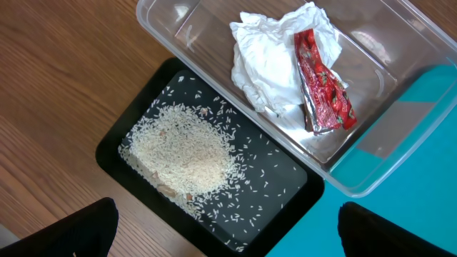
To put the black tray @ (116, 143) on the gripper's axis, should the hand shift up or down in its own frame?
down

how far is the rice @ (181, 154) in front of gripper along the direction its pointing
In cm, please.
22.4

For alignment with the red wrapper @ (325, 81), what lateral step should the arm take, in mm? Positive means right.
+118

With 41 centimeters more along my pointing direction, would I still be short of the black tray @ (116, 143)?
No.

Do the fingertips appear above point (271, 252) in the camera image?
Yes.

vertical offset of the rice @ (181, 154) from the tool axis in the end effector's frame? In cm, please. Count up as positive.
-11.4

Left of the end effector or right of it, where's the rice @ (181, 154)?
left

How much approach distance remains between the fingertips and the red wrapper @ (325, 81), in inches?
8.3

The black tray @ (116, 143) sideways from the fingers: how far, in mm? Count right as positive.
-169

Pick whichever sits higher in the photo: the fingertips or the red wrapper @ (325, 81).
The red wrapper @ (325, 81).

